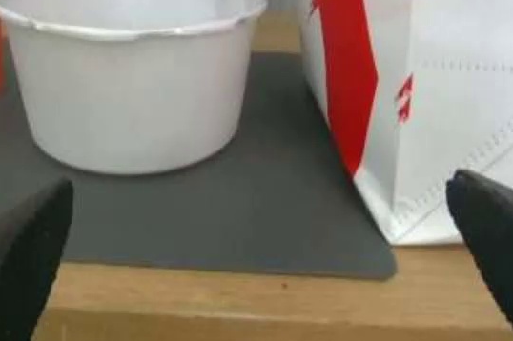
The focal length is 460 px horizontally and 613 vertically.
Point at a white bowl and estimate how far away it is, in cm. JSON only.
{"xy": [133, 55], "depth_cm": 31.3}
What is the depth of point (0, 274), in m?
0.09
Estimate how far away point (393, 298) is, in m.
0.27
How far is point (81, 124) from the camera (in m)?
0.34
